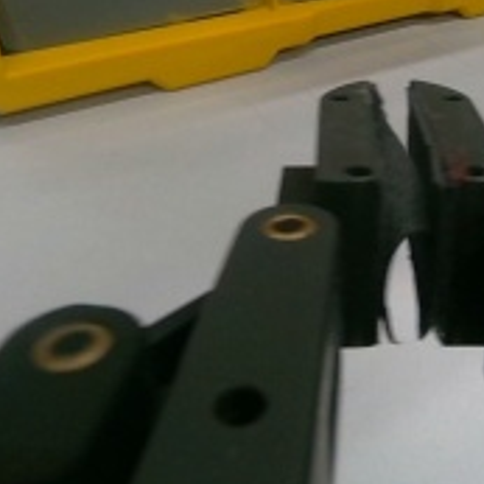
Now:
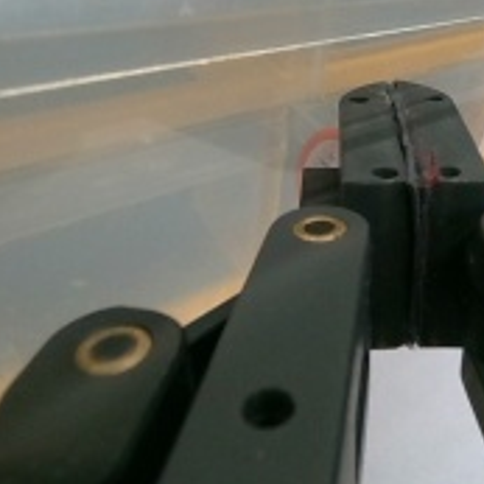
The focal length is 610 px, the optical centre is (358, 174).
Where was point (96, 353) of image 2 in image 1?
on the gripper
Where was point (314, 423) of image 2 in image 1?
on the gripper
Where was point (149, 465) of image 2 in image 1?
on the gripper
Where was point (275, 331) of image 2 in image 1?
on the gripper
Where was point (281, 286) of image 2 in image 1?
on the gripper
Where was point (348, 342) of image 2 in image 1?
on the gripper
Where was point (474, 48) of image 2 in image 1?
out of view
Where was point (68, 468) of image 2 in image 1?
on the gripper
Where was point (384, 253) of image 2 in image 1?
on the gripper
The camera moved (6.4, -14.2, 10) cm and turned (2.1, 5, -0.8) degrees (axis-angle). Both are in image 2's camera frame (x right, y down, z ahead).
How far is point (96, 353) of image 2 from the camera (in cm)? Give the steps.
Match in image 1: it moves with the camera, so can't triangulate
Estimated depth ≈ 6.1 cm
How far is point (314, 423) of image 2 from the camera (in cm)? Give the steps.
Match in image 1: it moves with the camera, so can't triangulate
Estimated depth ≈ 5.1 cm
